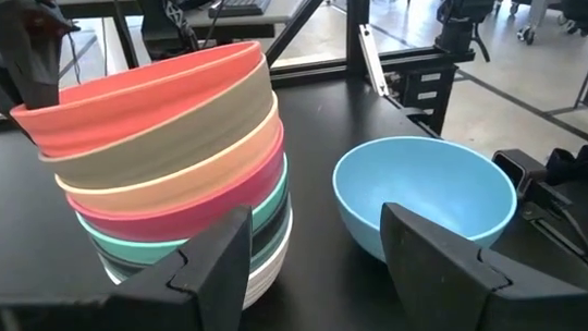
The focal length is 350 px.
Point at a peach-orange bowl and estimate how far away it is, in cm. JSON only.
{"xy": [110, 108], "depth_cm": 16.5}
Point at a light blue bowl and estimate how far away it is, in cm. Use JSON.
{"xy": [425, 173], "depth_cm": 36.4}
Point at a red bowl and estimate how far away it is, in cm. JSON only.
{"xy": [180, 222], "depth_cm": 19.1}
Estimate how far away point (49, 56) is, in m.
0.236
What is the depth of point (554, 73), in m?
2.712
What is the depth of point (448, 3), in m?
0.734
